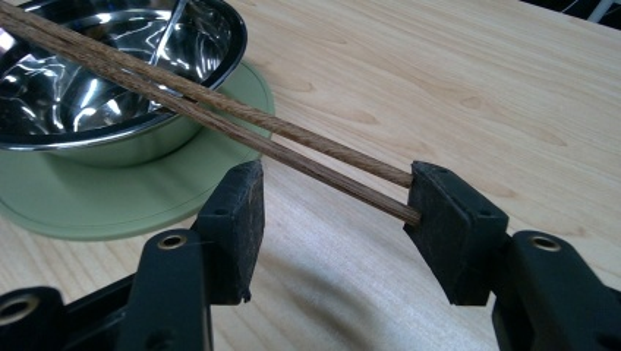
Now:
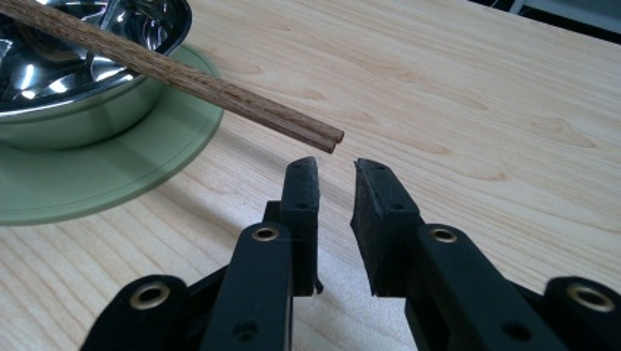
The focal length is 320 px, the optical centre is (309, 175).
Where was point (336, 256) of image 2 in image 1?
[378, 310]
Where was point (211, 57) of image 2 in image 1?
[264, 72]
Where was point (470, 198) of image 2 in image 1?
hidden
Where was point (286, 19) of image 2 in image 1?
[343, 31]
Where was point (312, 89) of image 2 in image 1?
[366, 112]
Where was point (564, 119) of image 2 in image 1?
out of view
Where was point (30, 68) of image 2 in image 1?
[94, 82]
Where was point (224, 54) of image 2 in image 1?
[277, 69]
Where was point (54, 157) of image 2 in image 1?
[109, 173]
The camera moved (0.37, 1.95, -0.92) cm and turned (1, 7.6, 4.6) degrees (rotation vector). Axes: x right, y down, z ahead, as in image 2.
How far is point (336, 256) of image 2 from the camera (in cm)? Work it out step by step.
In image 1: (378, 310)
Lens distortion: small
Corrected for the turn = (378, 310) rotated by (-1, -7.6, -4.6) degrees = (346, 309)
Shift in y = 309 - 256 = 53 px
Pixels from centre = 309 - 175 = 134 px
Depth = (focal length * move down - pixels from centre * move ahead) / shift = (320 * 1.95 - 134 * (-0.92)) / 53 = (624 - (-123.28)) / 53 = 747.28 / 53 = 14.1 cm
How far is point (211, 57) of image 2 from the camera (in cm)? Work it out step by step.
In image 1: (264, 72)
Lens distortion: small
Corrected for the turn = (264, 72) rotated by (-1, -7.6, -4.6) degrees = (212, 81)
Shift in y = 81 - 57 = 24 px
Pixels from centre = 81 - 175 = -94 px
Depth = (focal length * move down - pixels from centre * move ahead) / shift = (320 * 1.95 - (-94) * (-0.92)) / 24 = (624 - 86.48) / 24 = 537.52 / 24 = 22.4 cm
